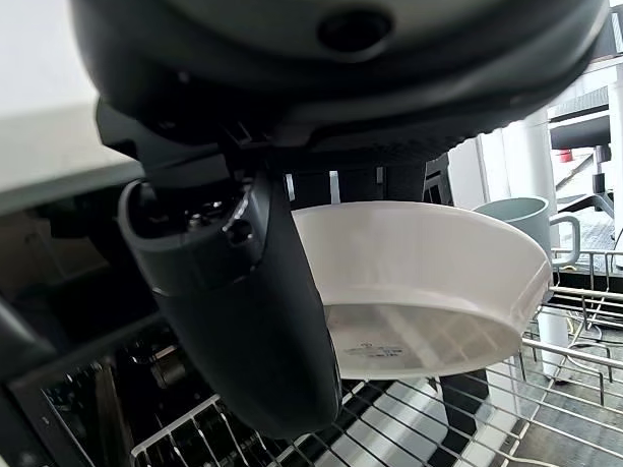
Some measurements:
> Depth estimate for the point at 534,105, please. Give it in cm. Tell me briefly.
The point at 534,105 has a depth from the camera of 5.2cm.
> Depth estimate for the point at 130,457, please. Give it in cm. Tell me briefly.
The point at 130,457 has a depth from the camera of 21.5cm.
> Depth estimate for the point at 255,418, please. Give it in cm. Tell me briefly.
The point at 255,418 has a depth from the camera of 7.6cm.
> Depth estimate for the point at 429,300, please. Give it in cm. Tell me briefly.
The point at 429,300 has a depth from the camera of 10.8cm.
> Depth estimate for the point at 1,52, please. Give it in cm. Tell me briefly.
The point at 1,52 has a depth from the camera of 15.8cm.
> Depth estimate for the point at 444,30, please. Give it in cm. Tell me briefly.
The point at 444,30 has a depth from the camera of 4.0cm.
